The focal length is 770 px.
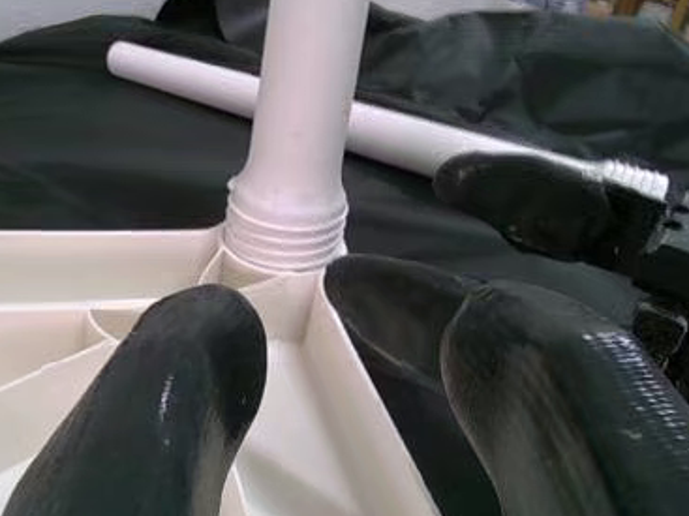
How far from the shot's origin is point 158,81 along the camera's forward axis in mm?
559

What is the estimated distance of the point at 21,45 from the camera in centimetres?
60.0

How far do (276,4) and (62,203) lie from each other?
190 mm

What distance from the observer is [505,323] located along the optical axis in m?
0.083

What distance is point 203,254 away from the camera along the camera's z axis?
1.001ft

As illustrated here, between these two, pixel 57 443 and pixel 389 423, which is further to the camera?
pixel 389 423

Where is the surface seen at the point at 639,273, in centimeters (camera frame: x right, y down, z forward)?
(7.0, 0.4, 18.8)

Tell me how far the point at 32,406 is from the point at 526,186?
166 millimetres

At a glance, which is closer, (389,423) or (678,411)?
(678,411)

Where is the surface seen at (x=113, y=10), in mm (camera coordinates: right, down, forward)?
(-226, -242, 732)

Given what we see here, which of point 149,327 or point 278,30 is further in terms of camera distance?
point 278,30

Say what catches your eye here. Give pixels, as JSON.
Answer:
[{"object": "loose leg", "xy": [244, 94]}]

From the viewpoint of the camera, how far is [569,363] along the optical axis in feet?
0.237

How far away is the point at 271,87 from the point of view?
0.947 ft

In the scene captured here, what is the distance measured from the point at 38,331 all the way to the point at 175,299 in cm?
17.9

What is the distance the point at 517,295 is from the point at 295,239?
21.9 centimetres

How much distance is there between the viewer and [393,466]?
227 millimetres

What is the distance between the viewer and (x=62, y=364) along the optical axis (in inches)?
8.98
